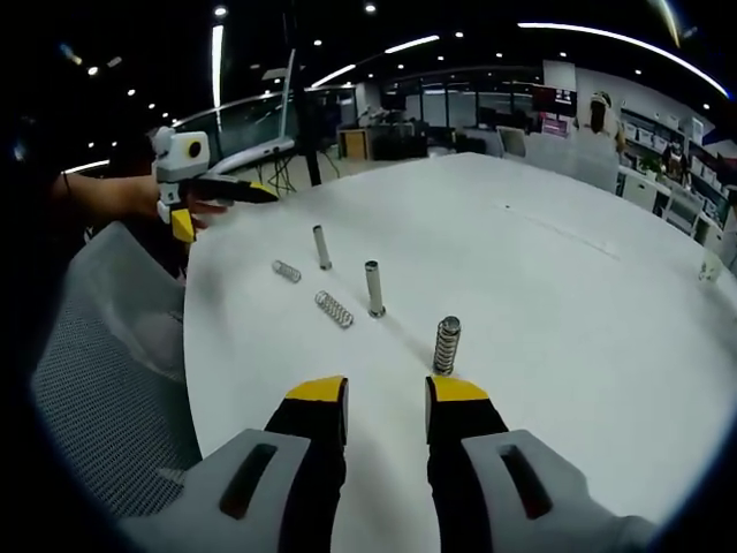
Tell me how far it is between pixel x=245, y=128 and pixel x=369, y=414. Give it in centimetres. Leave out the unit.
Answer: 600.7
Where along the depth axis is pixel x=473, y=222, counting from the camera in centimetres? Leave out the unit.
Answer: 39.9
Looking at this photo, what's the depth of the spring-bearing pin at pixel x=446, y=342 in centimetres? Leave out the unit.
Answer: 15.4
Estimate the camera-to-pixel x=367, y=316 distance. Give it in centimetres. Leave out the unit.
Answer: 24.0
